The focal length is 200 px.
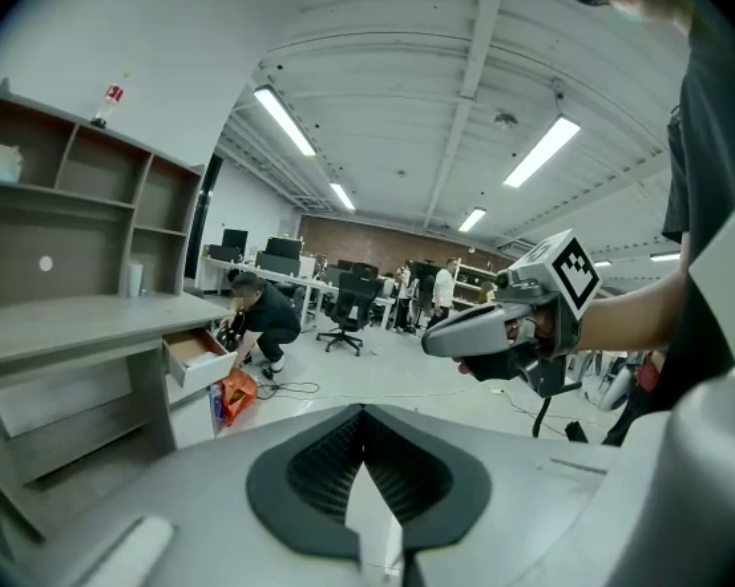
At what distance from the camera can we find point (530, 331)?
16.1 centimetres

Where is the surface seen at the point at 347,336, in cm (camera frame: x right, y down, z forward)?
(-27.7, 60.1, 273.3)

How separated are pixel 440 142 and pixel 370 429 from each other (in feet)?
10.104

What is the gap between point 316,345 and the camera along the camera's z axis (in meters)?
2.483

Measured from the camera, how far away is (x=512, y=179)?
1.892 metres

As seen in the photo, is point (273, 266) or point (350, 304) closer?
point (350, 304)

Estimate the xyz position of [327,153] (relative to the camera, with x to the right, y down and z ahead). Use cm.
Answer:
(-66.2, -240.4, 303.5)

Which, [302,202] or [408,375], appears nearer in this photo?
[408,375]

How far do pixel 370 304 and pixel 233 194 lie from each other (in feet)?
12.388

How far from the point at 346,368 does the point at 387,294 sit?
3.787 feet

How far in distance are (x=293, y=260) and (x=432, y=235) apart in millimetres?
3581

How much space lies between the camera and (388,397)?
5.466 ft

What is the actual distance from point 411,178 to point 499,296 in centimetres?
376.8

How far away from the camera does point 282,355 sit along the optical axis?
171.7 centimetres

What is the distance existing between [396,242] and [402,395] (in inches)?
156.87

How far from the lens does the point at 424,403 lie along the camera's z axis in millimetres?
1685

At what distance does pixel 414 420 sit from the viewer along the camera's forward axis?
0.082 meters

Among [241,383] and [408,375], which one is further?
[408,375]

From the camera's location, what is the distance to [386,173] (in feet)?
10.981

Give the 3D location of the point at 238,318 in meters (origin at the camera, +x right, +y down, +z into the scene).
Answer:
(-1.126, 0.204, 1.559)

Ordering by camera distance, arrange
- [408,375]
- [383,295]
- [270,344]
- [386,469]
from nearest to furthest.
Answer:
[386,469] < [270,344] < [408,375] < [383,295]

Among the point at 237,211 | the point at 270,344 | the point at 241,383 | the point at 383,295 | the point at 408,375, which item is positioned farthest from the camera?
the point at 237,211

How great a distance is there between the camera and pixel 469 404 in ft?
5.834
